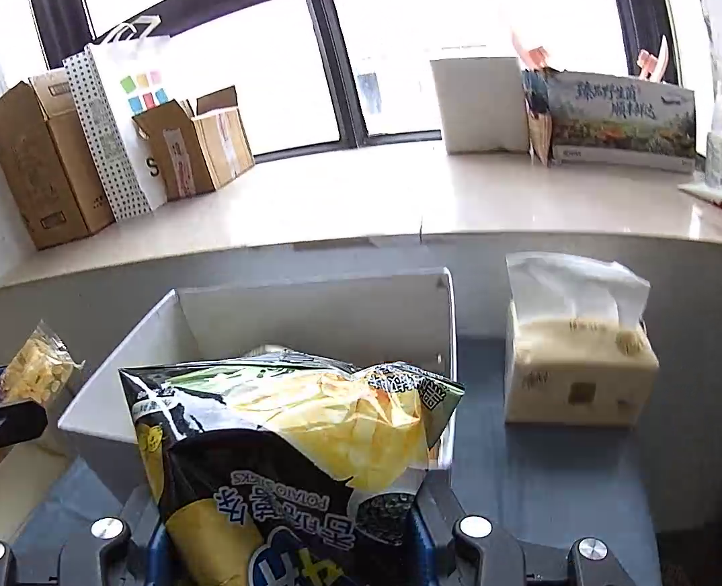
- Is it the case that the spot at pixel (78, 279) lies farther from the camera than the spot at pixel (116, 384)?
a. Yes
b. No
- a.
- Depth to the spot at pixel (521, 81), please.
a. 865 mm
b. 616 mm
c. 439 mm
- b.
- Guess how far the spot at pixel (548, 498) is from the lens.
a. 80 mm
b. 147 mm
c. 271 mm
d. 43 mm
- c.
- What's the length of the vector from the spot at pixel (548, 498) to the spot at pixel (378, 195)?
a. 418 mm
b. 110 mm
c. 215 mm
- a.
- Taking the spot at pixel (261, 503) as the closer one, how much farther is the spot at pixel (408, 134)?
a. 825 mm
b. 2397 mm
c. 1177 mm
d. 1680 mm
- a.
- Estimate how far from the lens the spot at pixel (378, 195) is.
a. 257 mm
b. 551 mm
- b.
- How far apart, point to point, are the spot at pixel (261, 503) and the spot at pixel (521, 81)?
a. 507 mm
b. 746 mm
- b.
